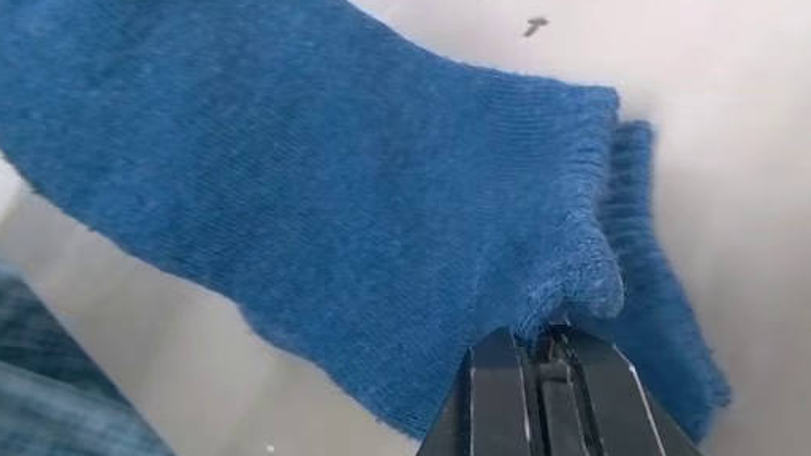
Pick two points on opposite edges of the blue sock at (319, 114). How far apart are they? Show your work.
True size ≈ 6.8 cm
Edge pixels: (236, 302), (365, 14)
Apparent size = √((365 - 236)² + (302 - 14)²) = 316 px
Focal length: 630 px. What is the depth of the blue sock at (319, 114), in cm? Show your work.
Depth = focal length · true size / apparent size = 630 · 6.8 / 316 = 13.6 cm
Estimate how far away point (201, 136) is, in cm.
12.2
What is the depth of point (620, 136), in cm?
15.3
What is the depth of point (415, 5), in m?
0.228
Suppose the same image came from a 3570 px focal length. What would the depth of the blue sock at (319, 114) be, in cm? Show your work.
Depth = focal length · true size / apparent size = 3570 · 6.8 / 316 = 76.8 cm
